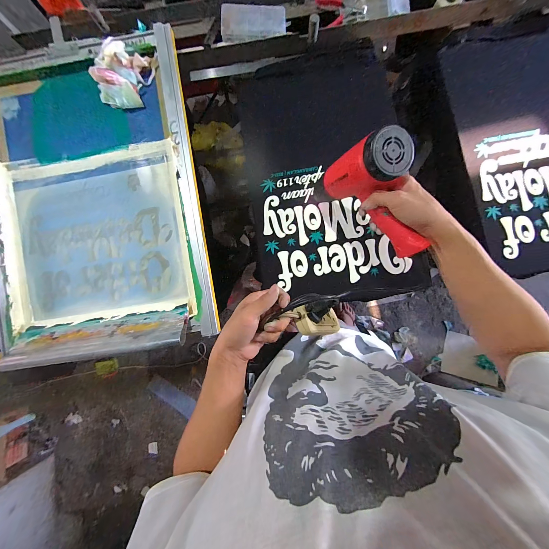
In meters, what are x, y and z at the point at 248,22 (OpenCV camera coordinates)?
(-0.073, -0.693, 0.645)

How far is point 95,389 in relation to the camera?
1470mm

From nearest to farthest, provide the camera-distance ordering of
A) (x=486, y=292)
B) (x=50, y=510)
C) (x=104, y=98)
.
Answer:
(x=486, y=292)
(x=104, y=98)
(x=50, y=510)

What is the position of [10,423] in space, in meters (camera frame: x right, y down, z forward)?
(-1.455, 0.823, 1.293)

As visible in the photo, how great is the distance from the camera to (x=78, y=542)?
1348 mm

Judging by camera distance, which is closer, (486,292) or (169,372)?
(486,292)

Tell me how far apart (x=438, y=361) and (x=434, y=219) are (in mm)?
1430

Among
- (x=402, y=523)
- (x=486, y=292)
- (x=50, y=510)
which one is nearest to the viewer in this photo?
(x=402, y=523)

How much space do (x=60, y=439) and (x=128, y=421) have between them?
399 millimetres

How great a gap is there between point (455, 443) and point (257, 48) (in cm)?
94.8

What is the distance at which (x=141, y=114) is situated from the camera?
619mm

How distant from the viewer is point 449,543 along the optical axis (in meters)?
0.145

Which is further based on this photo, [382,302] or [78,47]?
[382,302]

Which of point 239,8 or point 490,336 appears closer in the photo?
point 490,336

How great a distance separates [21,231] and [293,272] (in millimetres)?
718

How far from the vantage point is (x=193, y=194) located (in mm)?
575

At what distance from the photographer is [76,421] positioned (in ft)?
4.689

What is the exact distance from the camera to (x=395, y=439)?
0.221 meters

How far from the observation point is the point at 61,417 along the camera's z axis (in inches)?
59.04

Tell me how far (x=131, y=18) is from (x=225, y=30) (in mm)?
288

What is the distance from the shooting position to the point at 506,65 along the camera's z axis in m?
0.623

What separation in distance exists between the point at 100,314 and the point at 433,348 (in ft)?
5.333

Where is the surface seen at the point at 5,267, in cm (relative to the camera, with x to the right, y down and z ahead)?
(-68.2, -1.9, 59.5)
